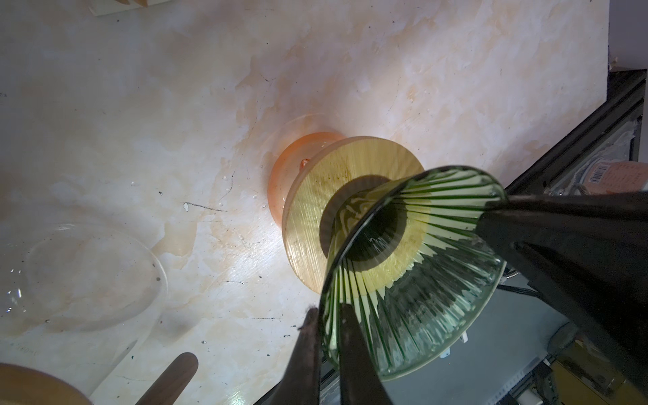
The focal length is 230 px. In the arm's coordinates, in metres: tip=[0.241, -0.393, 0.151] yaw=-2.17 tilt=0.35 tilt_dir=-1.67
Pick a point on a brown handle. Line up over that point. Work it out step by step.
Brown handle: pixel (174, 378)
Spot straight below the gripper: (303, 265)
Offset right in the picture ~ -0.098 m
Offset up in the picture ~ -0.110 m
Picture right, in the arm's axes = (cos(yaw), sin(yaw)) = (cos(-2.17), sin(-2.17)) = (-0.564, -0.826)
Picture up, in the arm's axes = (-sin(yaw), cos(yaw)) = (0.826, -0.564)
Move = offset right * picture right + offset up * picture up = -0.098 * (-0.564, -0.826) + (-0.110) * (0.826, -0.564) = (-0.036, 0.143) m
New position = tip + move = (0.241, -0.393) + (-0.036, 0.143) = (0.205, -0.250) m
Length of the move = sqrt((-0.036)**2 + 0.143**2) = 0.147 m
Lined up to begin with (within 0.02 m)? 0.147 >= 0.02, so no
